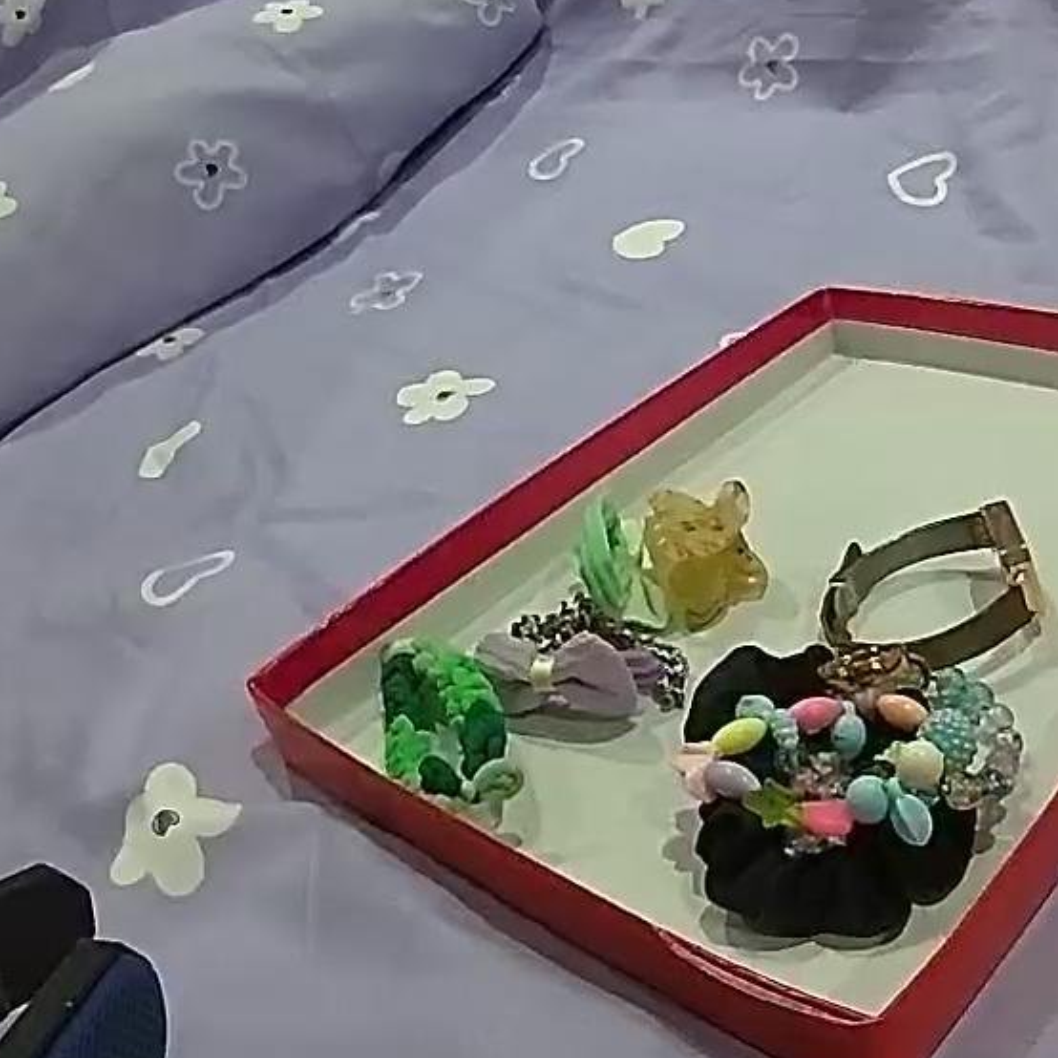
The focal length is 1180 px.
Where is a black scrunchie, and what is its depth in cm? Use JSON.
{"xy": [839, 892], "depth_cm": 23.0}
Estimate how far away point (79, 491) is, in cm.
51.4
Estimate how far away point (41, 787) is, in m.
0.343
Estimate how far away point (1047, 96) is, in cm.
51.9
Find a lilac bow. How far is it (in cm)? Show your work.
Pixel: (585, 677)
Endpoints: (491, 675), (638, 675)
Size in the image = 638 - 491 = 147 px
Real size: about 4.1 cm
Depth = focal length * real size / size in the image = 1180 * 4.1 / 147 = 32.9 cm
